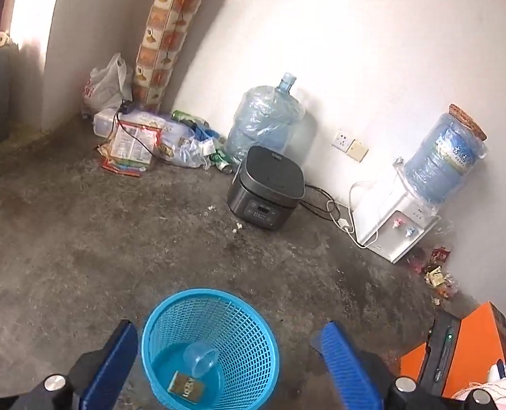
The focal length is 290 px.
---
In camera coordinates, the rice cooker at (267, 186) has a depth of 94.2 centimetres.
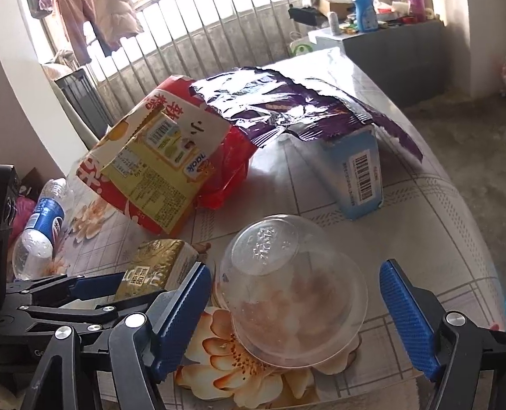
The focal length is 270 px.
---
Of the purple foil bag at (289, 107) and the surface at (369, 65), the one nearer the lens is the purple foil bag at (289, 107).
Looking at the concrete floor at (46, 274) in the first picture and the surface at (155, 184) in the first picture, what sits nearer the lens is the concrete floor at (46, 274) in the first picture.
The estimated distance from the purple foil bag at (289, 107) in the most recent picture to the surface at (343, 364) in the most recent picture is 15.1 centimetres.
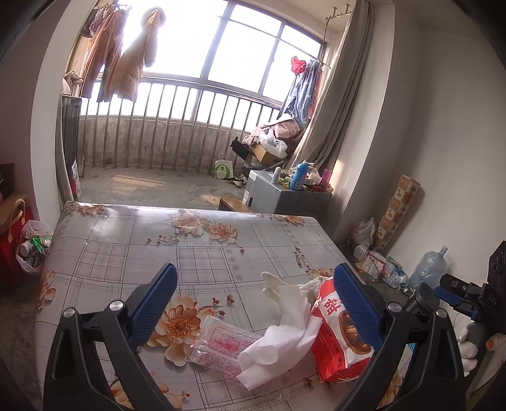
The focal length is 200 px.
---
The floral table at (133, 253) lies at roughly 30.7 centimetres from the camera.
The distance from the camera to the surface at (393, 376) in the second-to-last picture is 10.2 centimetres.
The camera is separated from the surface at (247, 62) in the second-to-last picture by 213.6 centimetres.
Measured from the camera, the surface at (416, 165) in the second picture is 19.5 centimetres away.
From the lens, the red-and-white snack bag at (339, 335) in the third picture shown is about 19.2 centimetres away.
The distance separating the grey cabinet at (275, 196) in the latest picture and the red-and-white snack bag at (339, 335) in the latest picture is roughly 97.6 centimetres.
